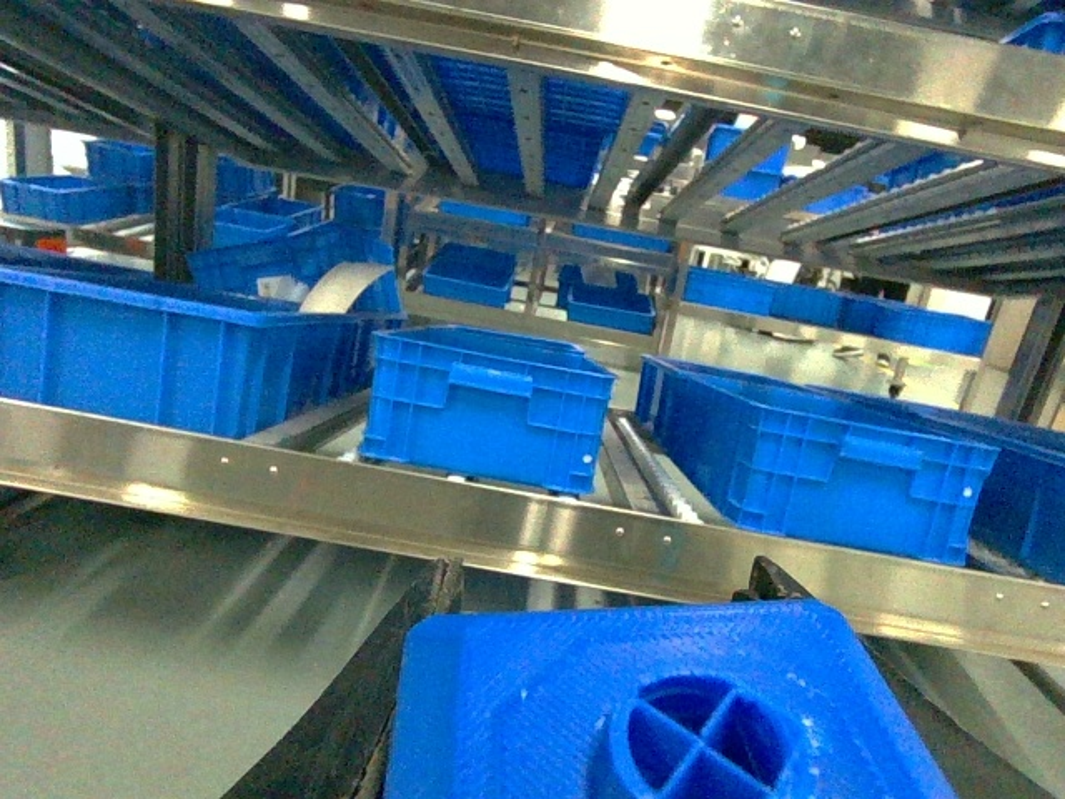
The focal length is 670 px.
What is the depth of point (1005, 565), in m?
0.87
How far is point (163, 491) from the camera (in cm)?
75.5
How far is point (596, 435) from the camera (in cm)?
85.7
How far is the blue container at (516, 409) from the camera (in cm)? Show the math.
Real size: about 28.9 cm
Endpoints: (373, 383), (601, 425)
Size in the image = sqrt((601 - 373)^2 + (425 - 383)^2) = 232 px
Distance from the camera = focal length * real size / size in the image = 670 * 28.9 / 232 = 83.5 cm
